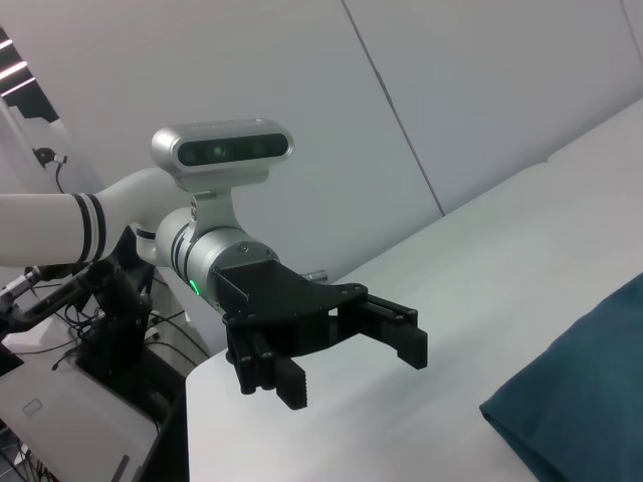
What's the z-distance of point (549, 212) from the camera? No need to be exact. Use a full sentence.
Point (549, 212) lies at roughly 714 mm from the camera.

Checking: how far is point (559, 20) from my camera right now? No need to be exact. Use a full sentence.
The range from the camera to point (559, 20) is 888 mm.

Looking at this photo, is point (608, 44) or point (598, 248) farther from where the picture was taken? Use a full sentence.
When point (608, 44) and point (598, 248) are compared by camera distance, the farther is point (608, 44).

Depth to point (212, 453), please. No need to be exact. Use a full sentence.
The picture puts point (212, 453) at a depth of 597 mm.

